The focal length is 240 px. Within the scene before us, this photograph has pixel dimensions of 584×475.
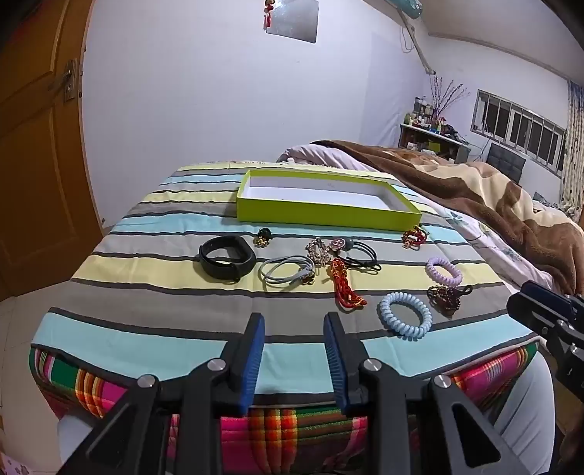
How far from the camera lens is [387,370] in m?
0.07

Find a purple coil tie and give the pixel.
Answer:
(444, 271)

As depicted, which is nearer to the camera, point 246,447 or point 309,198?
point 246,447

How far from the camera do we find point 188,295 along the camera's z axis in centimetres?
19.9

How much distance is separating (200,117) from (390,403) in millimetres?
1462

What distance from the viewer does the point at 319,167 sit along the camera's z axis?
0.60 m

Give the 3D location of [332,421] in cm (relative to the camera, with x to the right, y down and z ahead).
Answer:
(2.6, 11.7, 11.7)

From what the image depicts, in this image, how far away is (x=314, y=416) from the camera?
0.12m

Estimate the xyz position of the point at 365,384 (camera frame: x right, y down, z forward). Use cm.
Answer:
(2.6, 5.0, 6.8)

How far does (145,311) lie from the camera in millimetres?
174

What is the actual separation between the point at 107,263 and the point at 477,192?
1068 millimetres

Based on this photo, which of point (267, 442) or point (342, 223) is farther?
point (342, 223)

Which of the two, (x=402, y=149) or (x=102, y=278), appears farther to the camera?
(x=402, y=149)

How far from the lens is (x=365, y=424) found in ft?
0.38

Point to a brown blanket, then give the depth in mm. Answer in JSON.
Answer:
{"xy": [490, 201], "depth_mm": 688}

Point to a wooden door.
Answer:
(33, 146)

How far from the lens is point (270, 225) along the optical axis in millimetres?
322

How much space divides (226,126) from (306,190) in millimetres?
1116

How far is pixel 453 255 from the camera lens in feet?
0.98

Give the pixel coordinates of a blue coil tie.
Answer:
(406,315)

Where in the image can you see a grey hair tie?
[287,271]

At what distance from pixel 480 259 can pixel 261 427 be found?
15.38 inches

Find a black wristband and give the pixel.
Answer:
(227, 259)
